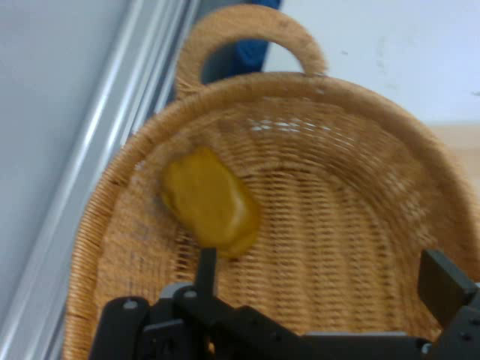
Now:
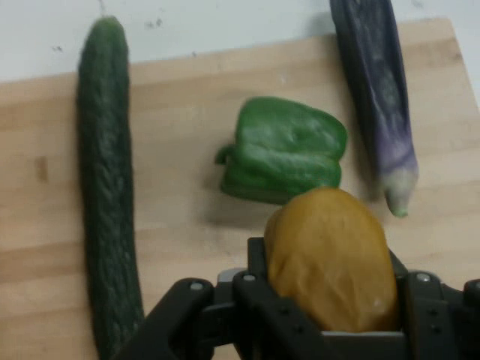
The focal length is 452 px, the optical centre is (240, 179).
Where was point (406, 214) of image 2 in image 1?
out of view
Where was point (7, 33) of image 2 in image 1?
[437, 72]
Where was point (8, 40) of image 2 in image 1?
[439, 79]
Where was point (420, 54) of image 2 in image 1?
out of view
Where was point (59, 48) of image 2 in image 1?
out of view
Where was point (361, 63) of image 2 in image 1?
out of view
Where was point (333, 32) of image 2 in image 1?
out of view
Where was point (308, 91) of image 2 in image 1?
out of view
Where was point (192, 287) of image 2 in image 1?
on the gripper
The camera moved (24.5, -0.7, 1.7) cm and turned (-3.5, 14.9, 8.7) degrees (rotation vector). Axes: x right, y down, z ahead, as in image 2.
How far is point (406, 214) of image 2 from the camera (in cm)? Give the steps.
Same point in image 1: out of view, so can't triangulate
Depth ~ 30.6 cm
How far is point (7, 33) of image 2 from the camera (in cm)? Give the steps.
Same point in image 1: (437, 72)
Lens distortion: small
With the camera's turn undone = (437, 72) rotated by (3.5, -14.9, -8.7) degrees = (292, 32)
Shift in x = 292 - 7 = 285 px
Pixels from centre = 292 - 240 = 52 px
Depth = (focal length * move right - pixels from centre * move ahead) / shift = (452 * 24.5 - 52 * 1.7) / 285 = (11074 - 88.4) / 285 = 10985.6 / 285 = 38.5 cm
